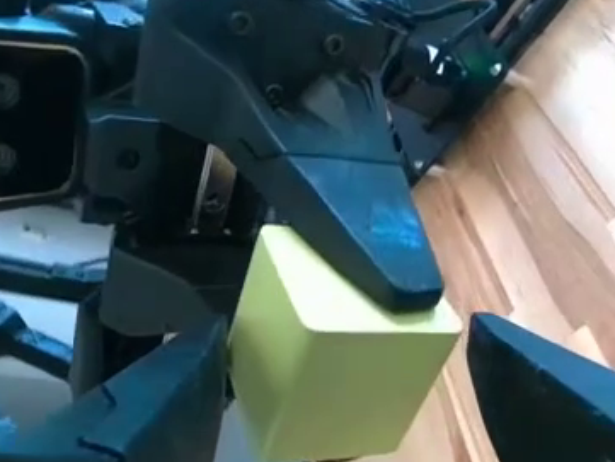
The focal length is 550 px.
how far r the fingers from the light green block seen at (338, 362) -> 2.0 cm
